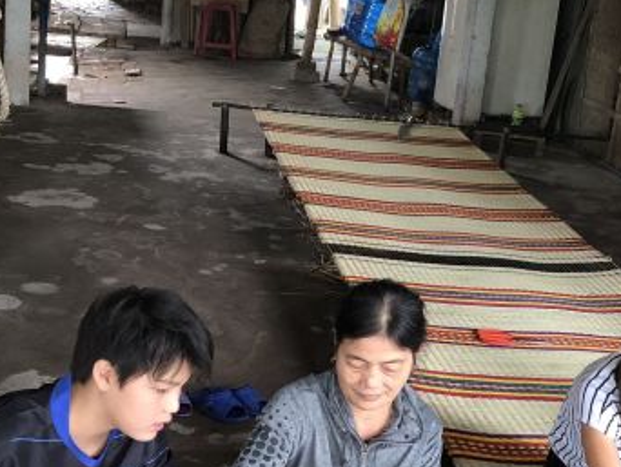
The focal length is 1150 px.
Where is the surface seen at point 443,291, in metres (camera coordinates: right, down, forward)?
(0.45, 0.19, 3.82)

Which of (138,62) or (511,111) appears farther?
(138,62)

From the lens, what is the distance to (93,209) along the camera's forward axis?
548 cm

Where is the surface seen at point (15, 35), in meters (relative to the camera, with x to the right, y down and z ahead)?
(-1.81, -1.21, 7.31)

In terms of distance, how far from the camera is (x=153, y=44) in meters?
11.3

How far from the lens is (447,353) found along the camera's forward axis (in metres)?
3.33

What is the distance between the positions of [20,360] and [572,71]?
529 centimetres

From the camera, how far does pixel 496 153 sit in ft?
24.3

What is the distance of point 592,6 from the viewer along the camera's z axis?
758 centimetres

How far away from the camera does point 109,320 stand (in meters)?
1.76

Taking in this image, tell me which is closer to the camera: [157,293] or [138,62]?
[157,293]

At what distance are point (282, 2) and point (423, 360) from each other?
326 inches

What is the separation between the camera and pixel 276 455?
6.83ft

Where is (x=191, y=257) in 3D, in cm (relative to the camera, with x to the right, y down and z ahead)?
(-50, 10, 491)

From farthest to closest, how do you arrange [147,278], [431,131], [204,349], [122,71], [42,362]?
[122,71]
[431,131]
[147,278]
[42,362]
[204,349]

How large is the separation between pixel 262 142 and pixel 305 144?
1.68 meters

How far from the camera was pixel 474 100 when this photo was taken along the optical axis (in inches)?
296

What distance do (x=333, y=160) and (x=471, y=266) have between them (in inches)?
55.0

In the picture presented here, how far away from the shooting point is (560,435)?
241 cm

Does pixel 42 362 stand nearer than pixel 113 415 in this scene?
No

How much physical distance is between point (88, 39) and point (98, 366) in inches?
394

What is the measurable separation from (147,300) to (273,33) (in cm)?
957

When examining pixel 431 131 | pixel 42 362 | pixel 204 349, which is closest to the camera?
pixel 204 349
